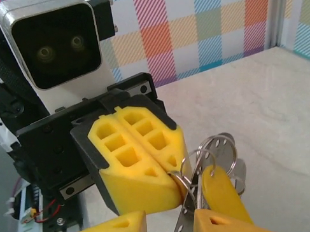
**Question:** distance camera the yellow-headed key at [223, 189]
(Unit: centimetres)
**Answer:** It's about 11.2 centimetres away.

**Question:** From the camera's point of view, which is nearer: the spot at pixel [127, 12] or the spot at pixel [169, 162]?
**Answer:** The spot at pixel [169, 162], by the look of it.

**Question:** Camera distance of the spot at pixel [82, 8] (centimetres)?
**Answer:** 13.4 centimetres or so.

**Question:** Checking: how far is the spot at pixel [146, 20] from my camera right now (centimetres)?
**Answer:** Approximately 71.6 centimetres.

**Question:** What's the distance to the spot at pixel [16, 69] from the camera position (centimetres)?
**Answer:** 20.8 centimetres, roughly.

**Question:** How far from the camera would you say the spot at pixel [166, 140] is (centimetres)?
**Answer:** 13.5 centimetres.

